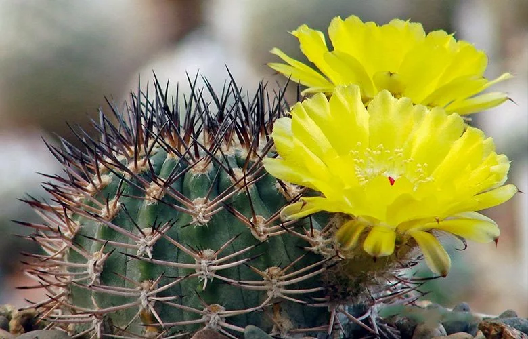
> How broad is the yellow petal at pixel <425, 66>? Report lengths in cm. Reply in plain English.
The width of the yellow petal at pixel <425, 66> is 0.9 cm.
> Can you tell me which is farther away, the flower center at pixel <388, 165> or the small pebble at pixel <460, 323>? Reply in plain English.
Seen from the camera, of the flower center at pixel <388, 165> and the small pebble at pixel <460, 323> the further one is the small pebble.
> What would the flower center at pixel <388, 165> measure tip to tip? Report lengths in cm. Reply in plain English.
The span of the flower center at pixel <388, 165> along its longest direction is 1.6 cm.
